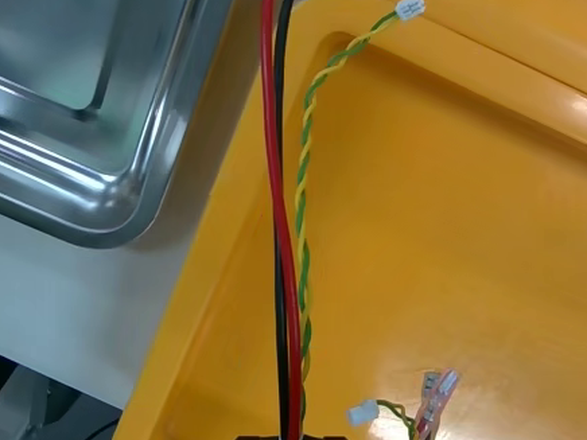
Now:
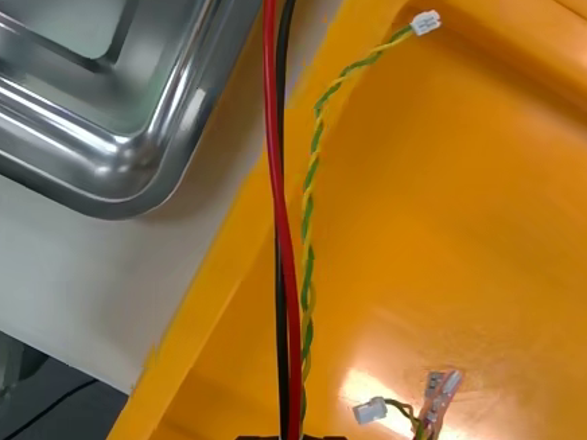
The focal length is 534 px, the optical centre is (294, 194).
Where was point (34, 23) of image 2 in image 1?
[31, 84]
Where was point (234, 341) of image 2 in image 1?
[226, 355]
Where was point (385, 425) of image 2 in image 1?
[378, 426]
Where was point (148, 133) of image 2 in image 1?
[131, 171]
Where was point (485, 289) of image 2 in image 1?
[450, 291]
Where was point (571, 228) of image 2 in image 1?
[521, 227]
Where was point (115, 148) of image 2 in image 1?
[102, 186]
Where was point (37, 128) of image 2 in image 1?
[35, 173]
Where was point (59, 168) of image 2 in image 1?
[55, 206]
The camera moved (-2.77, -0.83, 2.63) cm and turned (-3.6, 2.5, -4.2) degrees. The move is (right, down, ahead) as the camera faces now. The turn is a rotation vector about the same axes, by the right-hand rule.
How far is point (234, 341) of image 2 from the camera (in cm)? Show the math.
In image 1: (226, 355)
Lens distortion: small
With the camera's turn undone = (226, 355) rotated by (3.6, -2.5, 4.2) degrees = (193, 314)
Disparity in x = 193 - 234 = -41 px
Pixels from centre = 193 - 294 = -101 px
Depth = (focal length × move right - pixels from centre × move ahead) / disparity = (534 × (-2.77) - (-101) × 2.63) / (-41) = (-1479.18 - (-265.63)) / (-41) = -1213.55 / (-41) = 29.6 cm
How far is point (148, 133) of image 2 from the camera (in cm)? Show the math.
In image 1: (131, 171)
Lens distortion: small
With the camera's turn undone = (131, 171) rotated by (3.6, -2.5, 4.2) degrees = (108, 124)
Disparity in x = 108 - 148 = -40 px
Pixels from centre = 108 - 294 = -186 px
Depth = (focal length × move right - pixels from centre × move ahead) / disparity = (534 × (-2.77) - (-186) × 2.63) / (-40) = (-1479.18 - (-489.18)) / (-40) = -990 / (-40) = 24.8 cm
